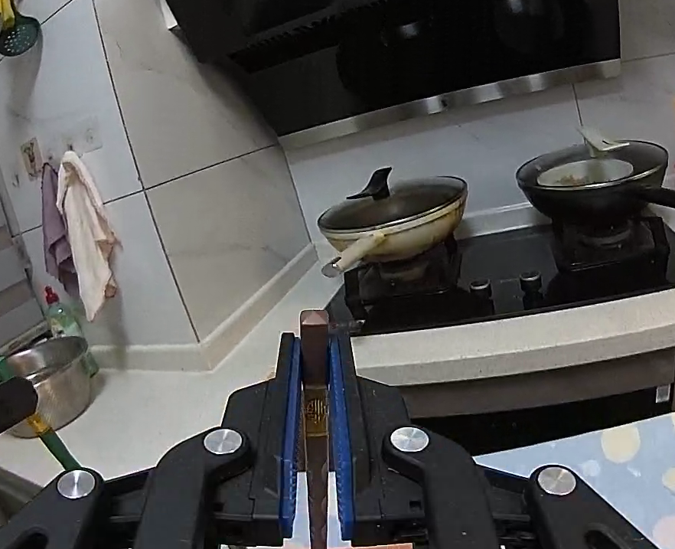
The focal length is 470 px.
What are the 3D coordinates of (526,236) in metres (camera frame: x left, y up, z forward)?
(-0.444, 0.083, 1.054)

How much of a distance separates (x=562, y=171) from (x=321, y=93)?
57.8 cm

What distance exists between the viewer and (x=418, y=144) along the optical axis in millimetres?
1162

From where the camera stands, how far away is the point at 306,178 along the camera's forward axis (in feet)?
4.249

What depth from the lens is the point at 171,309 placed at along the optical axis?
0.851 metres

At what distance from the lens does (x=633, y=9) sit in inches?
33.53

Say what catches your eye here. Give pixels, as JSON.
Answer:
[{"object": "dark brown chopstick", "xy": [316, 521]}]

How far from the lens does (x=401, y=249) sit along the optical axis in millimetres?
887

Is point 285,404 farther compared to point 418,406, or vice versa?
point 418,406

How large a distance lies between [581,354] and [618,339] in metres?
0.061

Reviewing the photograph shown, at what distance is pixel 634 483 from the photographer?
417 millimetres

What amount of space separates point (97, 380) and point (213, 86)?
710 mm

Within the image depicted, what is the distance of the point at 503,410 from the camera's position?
706 millimetres

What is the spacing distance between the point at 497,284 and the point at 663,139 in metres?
0.620

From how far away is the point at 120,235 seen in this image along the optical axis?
0.825m

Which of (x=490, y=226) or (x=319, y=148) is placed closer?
(x=490, y=226)

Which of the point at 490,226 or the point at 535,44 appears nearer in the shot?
the point at 535,44

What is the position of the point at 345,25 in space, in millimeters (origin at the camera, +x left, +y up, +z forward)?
(-20, 507, 880)
